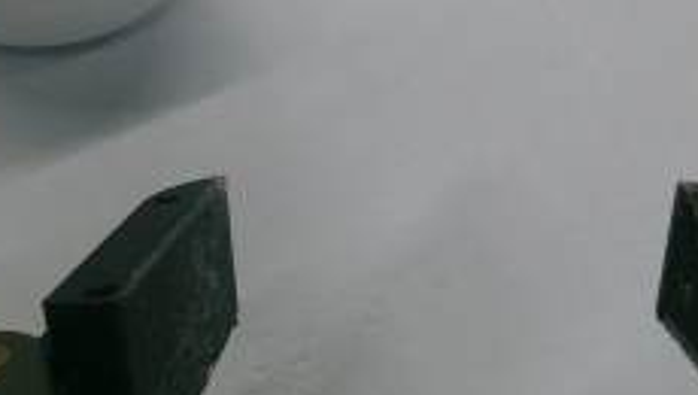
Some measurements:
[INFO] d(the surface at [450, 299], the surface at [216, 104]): 79 millimetres
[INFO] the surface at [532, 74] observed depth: 193 millimetres
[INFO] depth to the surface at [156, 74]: 181 millimetres
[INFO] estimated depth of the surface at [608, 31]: 205 millimetres
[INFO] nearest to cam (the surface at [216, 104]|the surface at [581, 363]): the surface at [581, 363]
